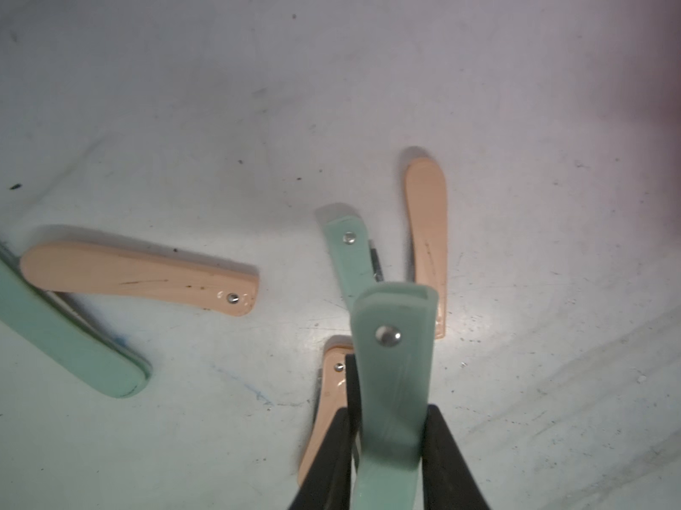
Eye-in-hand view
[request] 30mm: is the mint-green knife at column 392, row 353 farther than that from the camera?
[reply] yes
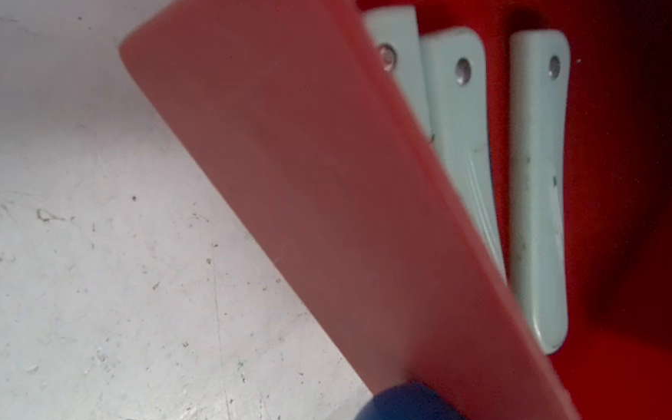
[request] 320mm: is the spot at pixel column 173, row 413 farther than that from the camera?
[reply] no
